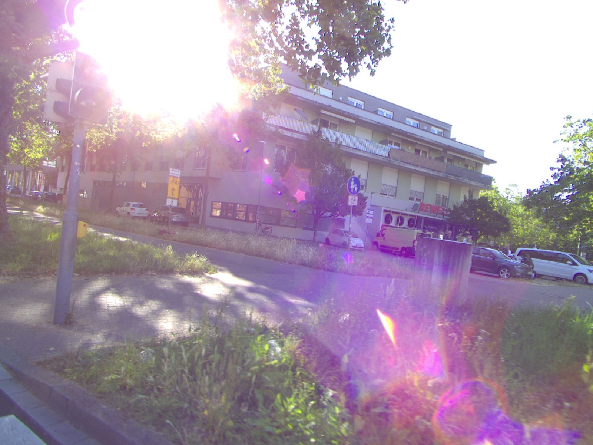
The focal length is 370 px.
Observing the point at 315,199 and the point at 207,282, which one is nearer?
the point at 207,282

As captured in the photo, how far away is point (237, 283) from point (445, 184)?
3658cm

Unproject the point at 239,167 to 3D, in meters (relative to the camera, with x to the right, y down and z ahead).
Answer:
(-4.97, -4.64, 32.21)

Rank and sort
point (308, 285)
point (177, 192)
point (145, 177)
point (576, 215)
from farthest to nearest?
1. point (145, 177)
2. point (576, 215)
3. point (177, 192)
4. point (308, 285)

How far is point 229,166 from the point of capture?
3295 cm

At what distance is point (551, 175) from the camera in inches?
1103

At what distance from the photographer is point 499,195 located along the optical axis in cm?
5391

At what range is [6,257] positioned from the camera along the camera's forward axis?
7.41m

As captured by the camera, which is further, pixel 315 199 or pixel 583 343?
pixel 315 199

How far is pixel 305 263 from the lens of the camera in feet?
39.6

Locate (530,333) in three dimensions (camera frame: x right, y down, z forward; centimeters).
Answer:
(309, 141, 470)

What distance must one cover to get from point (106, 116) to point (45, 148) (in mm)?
52407

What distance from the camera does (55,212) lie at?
2404cm

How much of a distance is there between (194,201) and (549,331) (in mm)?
34622

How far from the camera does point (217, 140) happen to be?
23.2 meters

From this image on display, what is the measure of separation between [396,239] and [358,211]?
649cm

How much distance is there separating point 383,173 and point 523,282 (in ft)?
66.2

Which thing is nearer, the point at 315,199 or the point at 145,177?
the point at 315,199

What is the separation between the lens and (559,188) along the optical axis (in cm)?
2873

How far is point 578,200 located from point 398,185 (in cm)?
1468

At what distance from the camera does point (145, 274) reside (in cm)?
790

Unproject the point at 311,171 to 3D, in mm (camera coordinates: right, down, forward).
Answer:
(1098, -3519, 26227)

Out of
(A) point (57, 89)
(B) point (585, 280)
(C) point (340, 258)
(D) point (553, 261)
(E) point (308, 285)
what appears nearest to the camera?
(A) point (57, 89)
